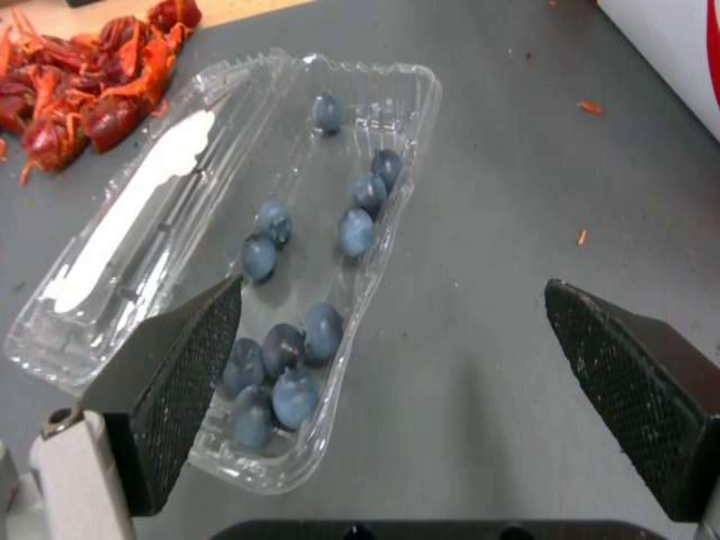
**Tell which is farther away: pixel [229, 448] or pixel [584, 313].**
pixel [229, 448]

**Compare the depth of pixel [467, 188] and pixel [433, 507]. Which is farther?**
pixel [467, 188]

**For my depth test, please say which of pixel [143, 252] and pixel [153, 414] is the farther object.**
pixel [143, 252]

